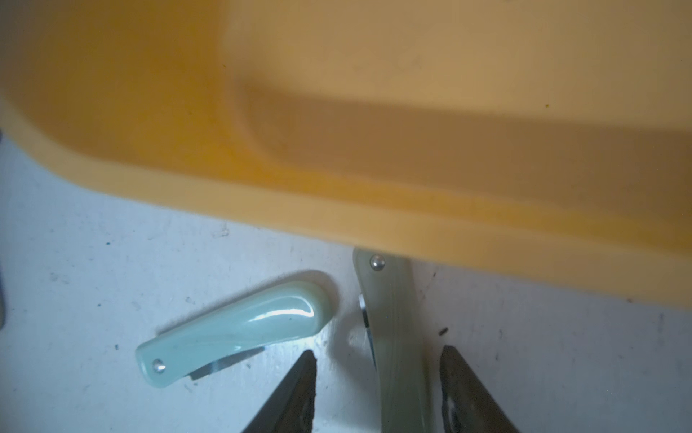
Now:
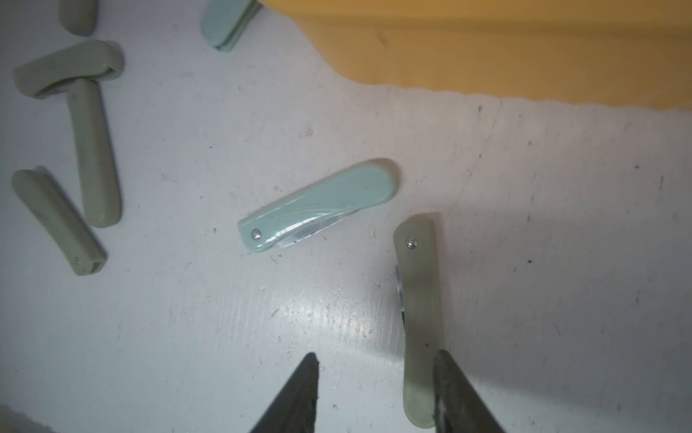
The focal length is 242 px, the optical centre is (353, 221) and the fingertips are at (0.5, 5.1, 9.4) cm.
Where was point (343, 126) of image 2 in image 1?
[265, 226]
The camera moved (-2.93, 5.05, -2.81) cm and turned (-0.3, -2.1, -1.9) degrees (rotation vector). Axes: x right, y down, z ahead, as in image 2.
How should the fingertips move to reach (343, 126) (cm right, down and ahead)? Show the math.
Same point in image 1: (265, 226)
Lens distortion: small
Corrected for the turn = (265, 226) rotated by (0.3, 2.1, 1.9) degrees = (275, 222)
Parallax in y = 222 - 126 = 96 px
Pixels from centre = 222 - 221 = 1 px
Depth = (focal length * move down - pixels from centre * move ahead) / parallax = (242 * 5.05 - 1 * (-2.81)) / 96 = (1222.1 - (-2.81)) / 96 = 1224.91 / 96 = 12.8 cm
Right of the camera: about -0.5 cm
Down from the camera: about -4.7 cm
From the fingertips = (right, down, depth) - fingertips = (-0.5, -4.7, 12.8) - (0.5, 5.1, 9.4) = (-1.0, -9.8, 3.4) cm
Between the fingers? no
